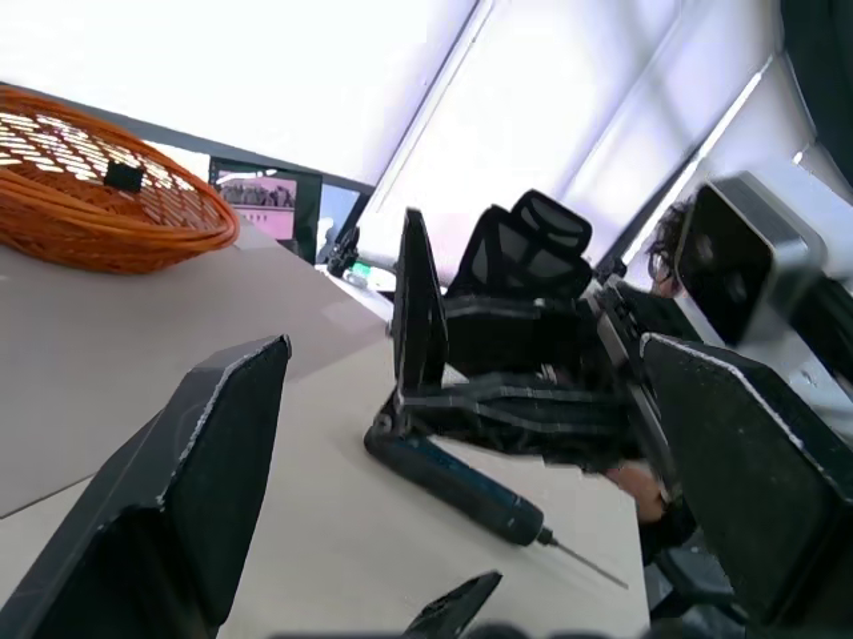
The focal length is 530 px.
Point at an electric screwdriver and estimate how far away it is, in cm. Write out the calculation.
Position in the image: (455, 482)
Opposite edges: (486, 528), (508, 490)
Span in the image = √((508 − 486)² + (528 − 490)²) = 44 px
Physical span ≈ 3.8 cm
Depth = focal length × physical span / span in the image = 530 × 3.8 / 44 = 45.8 cm
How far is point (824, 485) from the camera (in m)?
0.060
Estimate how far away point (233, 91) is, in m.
0.968
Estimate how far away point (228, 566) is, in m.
0.072
